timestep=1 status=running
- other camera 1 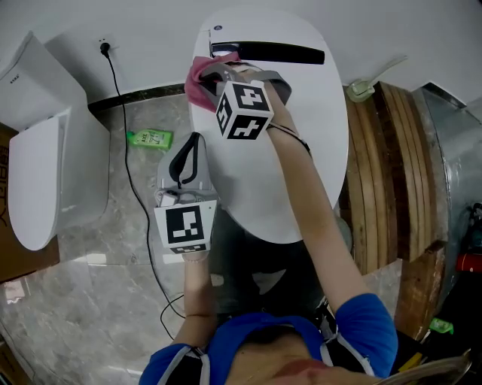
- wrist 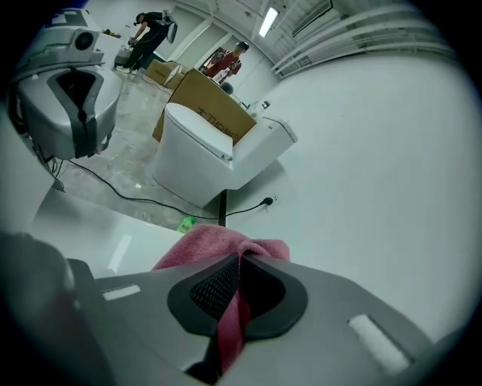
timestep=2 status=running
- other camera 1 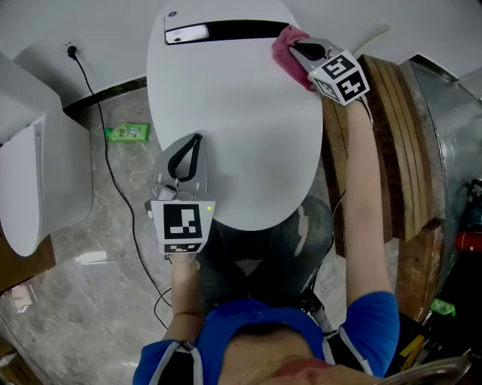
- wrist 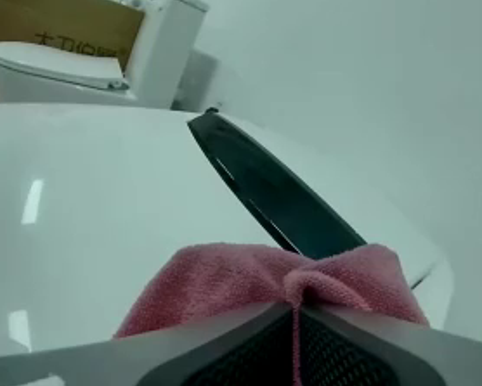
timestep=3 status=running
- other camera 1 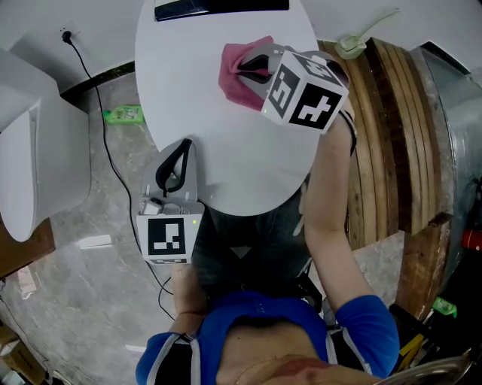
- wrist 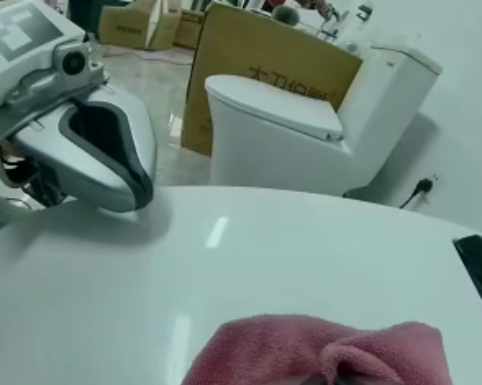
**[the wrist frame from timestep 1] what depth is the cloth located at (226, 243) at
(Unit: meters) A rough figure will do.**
0.12

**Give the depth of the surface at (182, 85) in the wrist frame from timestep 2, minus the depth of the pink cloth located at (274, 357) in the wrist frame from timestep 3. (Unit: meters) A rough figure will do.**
0.88

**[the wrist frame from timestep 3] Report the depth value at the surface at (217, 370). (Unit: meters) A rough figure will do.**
0.11

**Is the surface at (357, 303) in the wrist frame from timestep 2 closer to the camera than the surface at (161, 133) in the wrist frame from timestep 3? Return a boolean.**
True

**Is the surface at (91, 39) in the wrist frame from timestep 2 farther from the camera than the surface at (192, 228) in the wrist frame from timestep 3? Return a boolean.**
True

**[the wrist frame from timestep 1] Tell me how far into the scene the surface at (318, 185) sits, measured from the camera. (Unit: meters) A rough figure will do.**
0.40

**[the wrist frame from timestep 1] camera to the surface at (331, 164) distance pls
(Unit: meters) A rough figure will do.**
0.40

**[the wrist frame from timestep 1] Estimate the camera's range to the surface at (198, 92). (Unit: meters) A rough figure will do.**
0.61

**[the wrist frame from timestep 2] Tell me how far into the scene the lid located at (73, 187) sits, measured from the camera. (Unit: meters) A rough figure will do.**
0.17

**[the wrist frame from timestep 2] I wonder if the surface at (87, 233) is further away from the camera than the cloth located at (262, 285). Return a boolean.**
True

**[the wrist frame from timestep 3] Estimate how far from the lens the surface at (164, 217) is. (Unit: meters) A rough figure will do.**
0.20

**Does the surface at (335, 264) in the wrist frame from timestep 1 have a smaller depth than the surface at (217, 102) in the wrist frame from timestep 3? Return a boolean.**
True

